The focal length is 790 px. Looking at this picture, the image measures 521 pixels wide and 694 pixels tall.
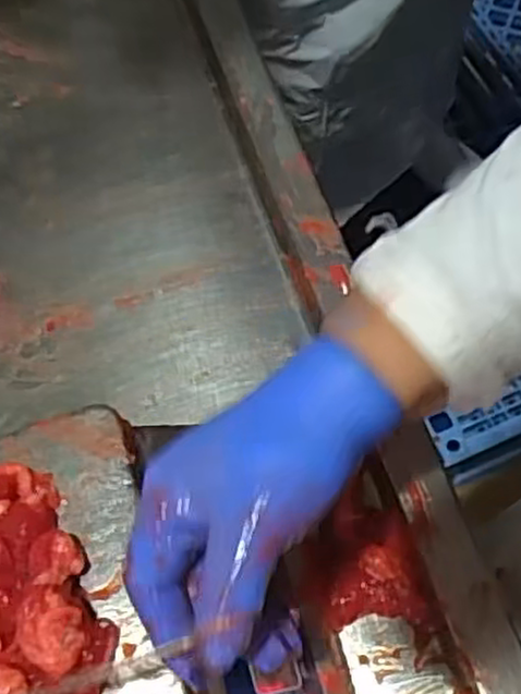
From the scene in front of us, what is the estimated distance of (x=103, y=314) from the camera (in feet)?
2.041

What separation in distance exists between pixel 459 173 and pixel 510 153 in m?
0.969

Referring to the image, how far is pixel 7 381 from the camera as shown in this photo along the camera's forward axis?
0.604 metres

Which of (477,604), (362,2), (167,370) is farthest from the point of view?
(362,2)

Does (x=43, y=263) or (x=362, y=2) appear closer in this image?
(x=43, y=263)

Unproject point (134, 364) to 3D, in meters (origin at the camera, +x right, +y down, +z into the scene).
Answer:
(-0.092, 0.015, 0.599)

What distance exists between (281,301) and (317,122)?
37.2 centimetres

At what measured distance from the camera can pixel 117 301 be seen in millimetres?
626

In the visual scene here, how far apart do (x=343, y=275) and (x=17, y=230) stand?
0.921 ft

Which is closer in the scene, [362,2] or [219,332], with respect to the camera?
[219,332]

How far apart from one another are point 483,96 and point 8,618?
1.227m

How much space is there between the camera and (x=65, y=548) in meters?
0.393

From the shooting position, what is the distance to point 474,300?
0.334 meters

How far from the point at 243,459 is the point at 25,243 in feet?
1.319

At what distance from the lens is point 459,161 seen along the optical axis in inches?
49.96

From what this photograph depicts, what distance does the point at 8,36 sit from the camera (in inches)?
30.06

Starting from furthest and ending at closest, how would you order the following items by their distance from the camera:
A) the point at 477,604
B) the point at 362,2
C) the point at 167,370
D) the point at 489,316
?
the point at 362,2 > the point at 167,370 > the point at 477,604 > the point at 489,316

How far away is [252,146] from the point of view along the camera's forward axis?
0.661 metres

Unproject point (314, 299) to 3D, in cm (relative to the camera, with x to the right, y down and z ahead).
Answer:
(3.9, -3.2, 56.5)

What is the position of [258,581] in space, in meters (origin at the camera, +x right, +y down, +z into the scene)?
(-0.001, 0.092, 0.304)

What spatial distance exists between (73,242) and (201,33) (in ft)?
0.691

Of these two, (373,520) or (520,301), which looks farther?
(373,520)

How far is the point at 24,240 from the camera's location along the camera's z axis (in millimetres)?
665
